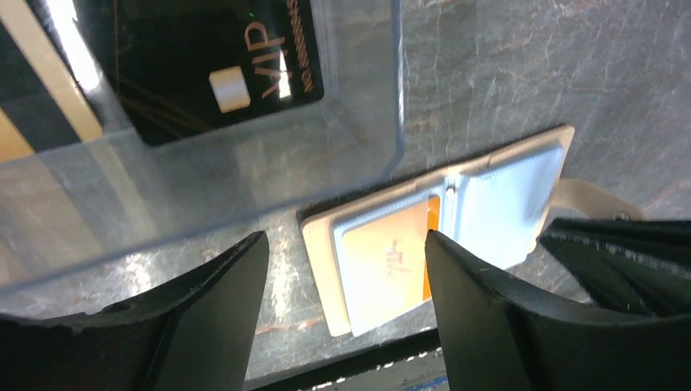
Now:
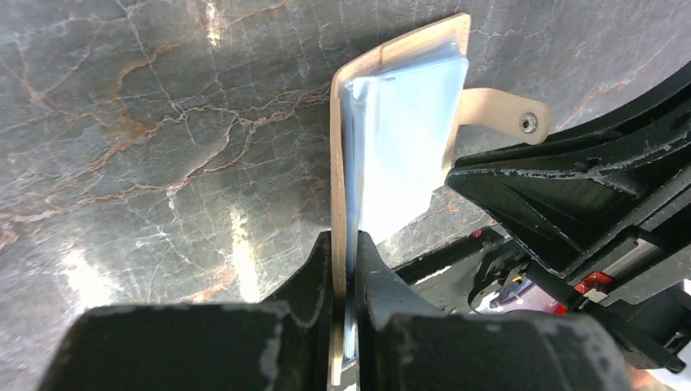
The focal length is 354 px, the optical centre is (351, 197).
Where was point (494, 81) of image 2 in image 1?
[579, 175]
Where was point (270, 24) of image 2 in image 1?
[415, 134]
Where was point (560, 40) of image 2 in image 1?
[646, 145]
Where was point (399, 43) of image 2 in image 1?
[507, 149]
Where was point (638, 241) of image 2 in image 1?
out of view
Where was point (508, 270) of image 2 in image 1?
hidden
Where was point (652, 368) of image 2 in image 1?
out of view
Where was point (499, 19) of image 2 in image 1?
[592, 129]
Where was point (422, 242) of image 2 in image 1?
hidden
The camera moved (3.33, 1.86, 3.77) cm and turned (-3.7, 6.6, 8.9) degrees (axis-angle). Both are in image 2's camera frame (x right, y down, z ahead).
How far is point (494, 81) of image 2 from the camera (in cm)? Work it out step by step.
Match in image 1: (579, 175)
Lens distortion: small
Corrected for the turn = (579, 175) rotated by (3.7, -6.6, -8.9) degrees = (520, 124)
Shift in y = 124 − 81 = 43 px
Pixels from centre = 124 − 197 = -73 px
Depth = (focal length × move down − pixels from centre × move ahead) ÷ shift = (354 × 1.86 − (-73) × 3.77) ÷ 43 = (658.44 − (-275.21)) ÷ 43 = 933.65 ÷ 43 = 21.7 cm
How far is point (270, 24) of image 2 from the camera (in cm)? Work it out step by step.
Match in image 1: (415, 134)
Lens distortion: small
Corrected for the turn = (415, 134) rotated by (3.7, -6.6, -8.9) degrees = (362, 105)
Shift in x = 362 − 270 = 92 px
Pixels from centre = 362 − 351 = 11 px
Depth = (focal length × move right − pixels from centre × move ahead) ÷ shift = (354 × 3.33 − 11 × 3.77) ÷ 92 = (1178.82 − 41.47) ÷ 92 = 1137.35 ÷ 92 = 12.4 cm
